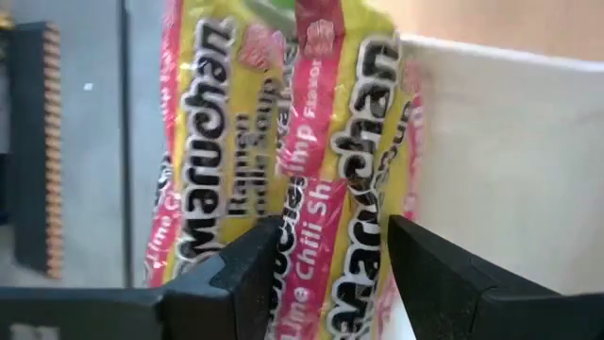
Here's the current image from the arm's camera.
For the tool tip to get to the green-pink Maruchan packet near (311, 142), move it 1 cm to the left, 4 cm up and 2 cm back.
